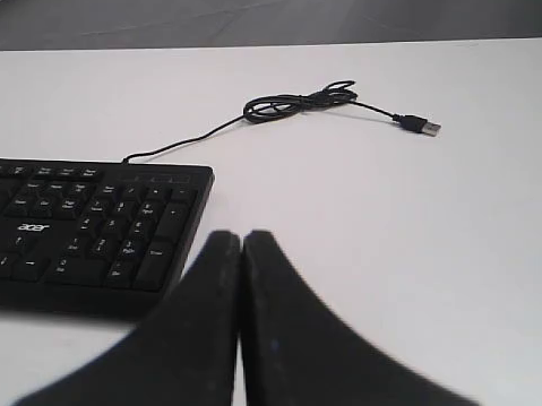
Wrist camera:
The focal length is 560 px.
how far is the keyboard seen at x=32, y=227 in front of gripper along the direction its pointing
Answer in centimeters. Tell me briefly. Approx. 25.4 centimetres.
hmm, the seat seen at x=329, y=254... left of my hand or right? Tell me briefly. I'd need a view that shows the seat, and this one doesn't.
